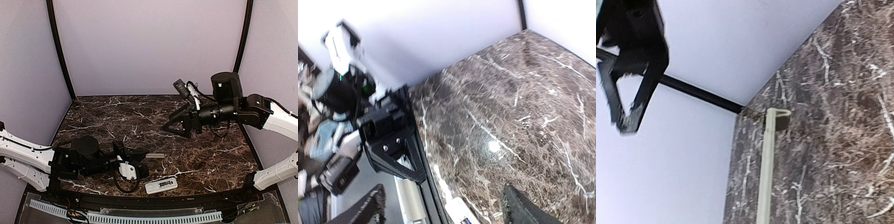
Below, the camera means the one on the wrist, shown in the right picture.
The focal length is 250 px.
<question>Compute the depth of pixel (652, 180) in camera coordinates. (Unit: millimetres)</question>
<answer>~718 mm</answer>
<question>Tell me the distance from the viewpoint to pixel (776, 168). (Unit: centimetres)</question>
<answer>~55.1 cm</answer>
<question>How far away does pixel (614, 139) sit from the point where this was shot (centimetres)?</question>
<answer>~72.5 cm</answer>
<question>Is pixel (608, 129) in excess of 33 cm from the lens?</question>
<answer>yes</answer>
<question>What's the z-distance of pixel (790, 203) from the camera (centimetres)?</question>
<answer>~45.3 cm</answer>
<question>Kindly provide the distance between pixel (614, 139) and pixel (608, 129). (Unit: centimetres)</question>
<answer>~3.9 cm</answer>
